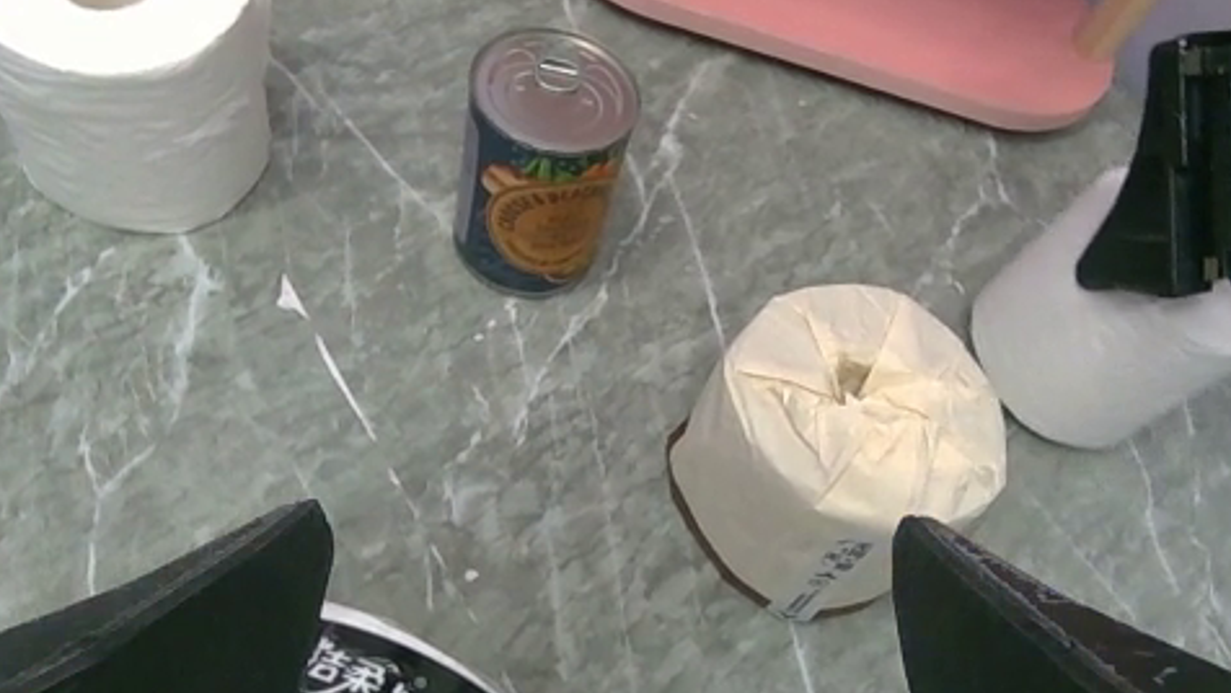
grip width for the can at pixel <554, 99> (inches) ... 3
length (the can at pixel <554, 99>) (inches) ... 5
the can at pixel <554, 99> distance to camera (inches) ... 17
